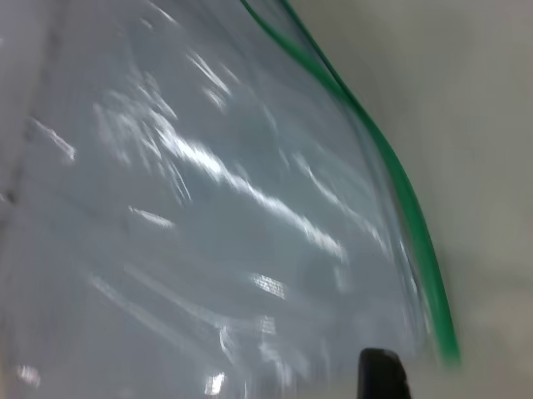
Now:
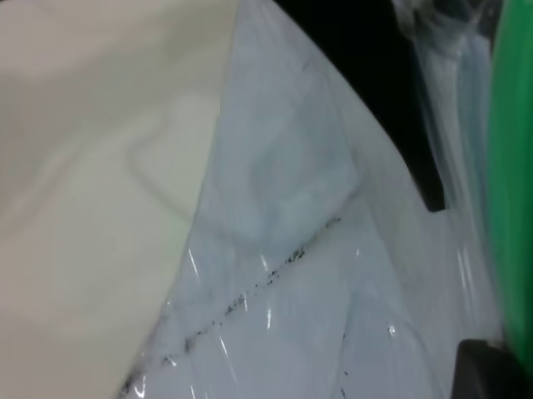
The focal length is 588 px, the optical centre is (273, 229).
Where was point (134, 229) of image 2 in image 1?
out of view
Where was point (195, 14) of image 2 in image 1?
out of view
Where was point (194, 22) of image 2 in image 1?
out of view
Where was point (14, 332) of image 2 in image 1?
out of view
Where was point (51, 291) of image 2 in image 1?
out of view
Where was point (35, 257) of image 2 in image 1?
out of view
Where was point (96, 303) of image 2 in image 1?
out of view
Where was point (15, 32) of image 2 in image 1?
out of view
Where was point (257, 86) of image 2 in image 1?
out of view
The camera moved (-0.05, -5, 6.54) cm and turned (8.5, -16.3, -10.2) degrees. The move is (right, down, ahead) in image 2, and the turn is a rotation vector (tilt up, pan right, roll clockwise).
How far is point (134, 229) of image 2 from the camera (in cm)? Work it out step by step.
In image 1: out of view, so can't triangulate
Estimated depth ≈ 32.4 cm
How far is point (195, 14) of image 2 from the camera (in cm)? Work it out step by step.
In image 1: out of view, so can't triangulate
Estimated depth ≈ 35.5 cm
